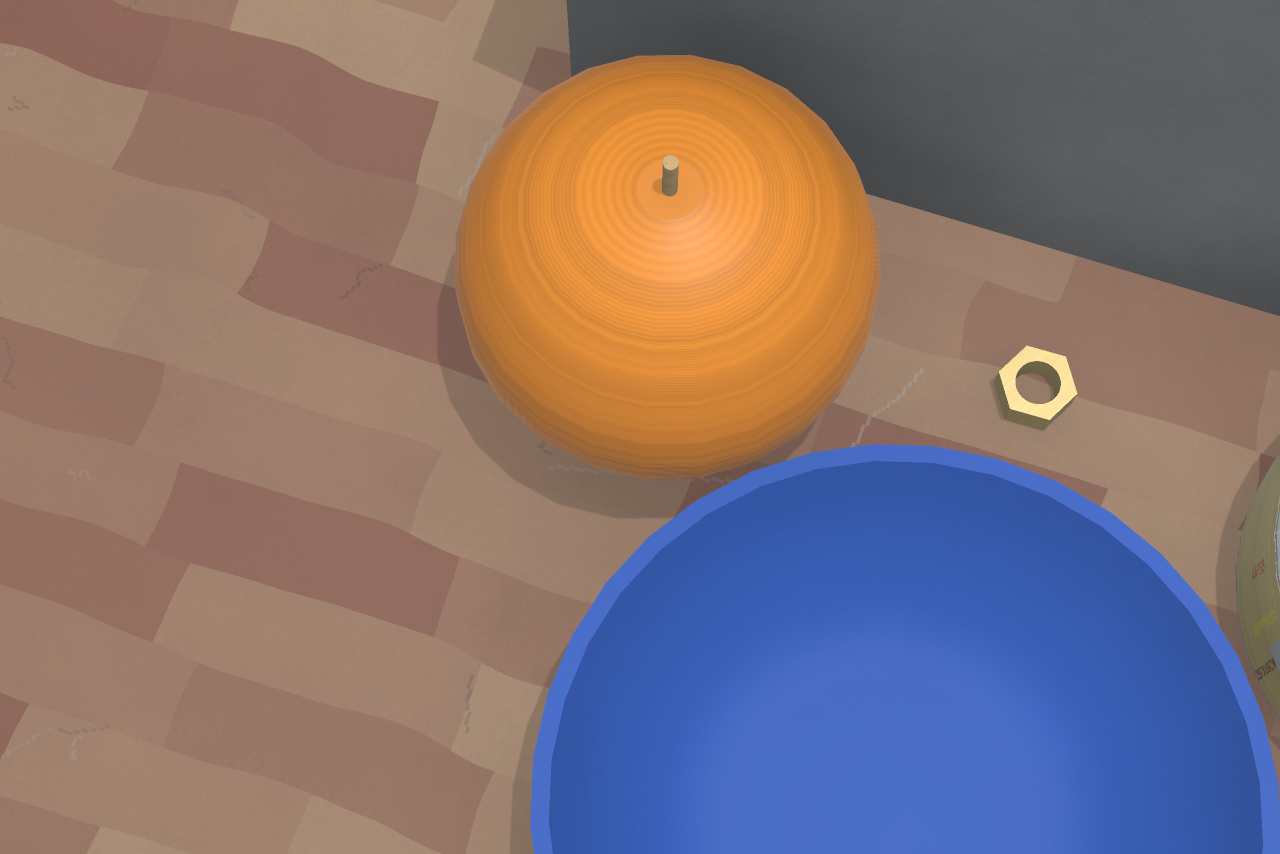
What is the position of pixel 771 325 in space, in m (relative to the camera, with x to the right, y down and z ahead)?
(0.021, -0.016, 0.355)

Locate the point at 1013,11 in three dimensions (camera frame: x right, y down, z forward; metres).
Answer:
(0.058, -0.065, 0.347)

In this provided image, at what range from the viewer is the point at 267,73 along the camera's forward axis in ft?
1.42

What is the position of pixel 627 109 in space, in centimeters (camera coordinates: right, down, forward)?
(-0.2, -5.1, 36.0)

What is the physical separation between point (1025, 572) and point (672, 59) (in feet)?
0.35

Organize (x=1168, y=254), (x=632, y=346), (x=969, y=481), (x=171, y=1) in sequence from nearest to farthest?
(x=632, y=346)
(x=969, y=481)
(x=1168, y=254)
(x=171, y=1)

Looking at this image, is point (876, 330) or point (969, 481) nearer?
point (969, 481)

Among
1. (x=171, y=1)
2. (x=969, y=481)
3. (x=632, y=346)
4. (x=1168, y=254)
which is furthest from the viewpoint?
(x=171, y=1)

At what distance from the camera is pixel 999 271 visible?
421mm

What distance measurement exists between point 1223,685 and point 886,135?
0.11 metres

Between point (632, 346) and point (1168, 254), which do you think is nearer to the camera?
point (632, 346)

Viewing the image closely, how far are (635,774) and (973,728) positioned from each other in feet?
0.20

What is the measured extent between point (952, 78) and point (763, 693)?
0.366 feet

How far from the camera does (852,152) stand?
1.350ft

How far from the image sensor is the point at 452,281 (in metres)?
0.42

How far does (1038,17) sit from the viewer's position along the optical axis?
34.6 centimetres

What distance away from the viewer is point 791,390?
36.3 centimetres

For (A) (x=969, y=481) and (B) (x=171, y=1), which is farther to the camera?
(B) (x=171, y=1)

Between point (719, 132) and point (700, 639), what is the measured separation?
89 mm

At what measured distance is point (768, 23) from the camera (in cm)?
37.6

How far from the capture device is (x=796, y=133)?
364 millimetres

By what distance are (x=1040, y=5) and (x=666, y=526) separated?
0.342 feet

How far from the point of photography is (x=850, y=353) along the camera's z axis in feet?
1.22
